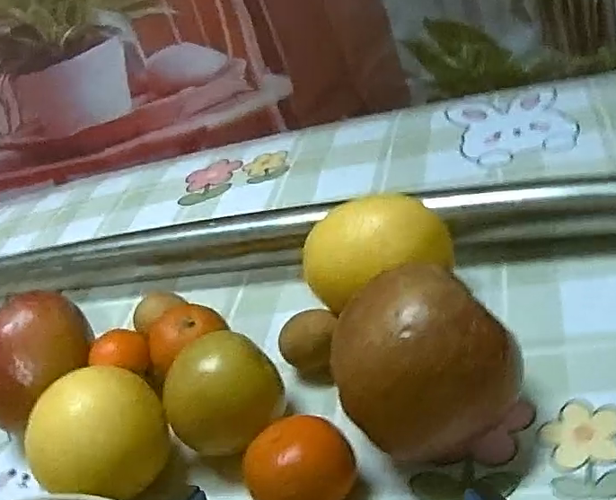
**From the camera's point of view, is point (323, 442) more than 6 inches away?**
Yes

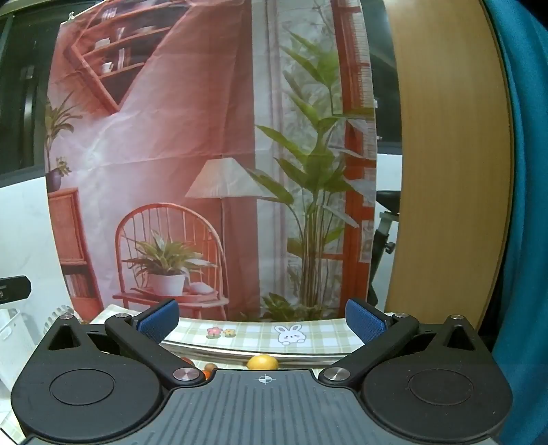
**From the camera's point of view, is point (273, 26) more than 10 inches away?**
Yes

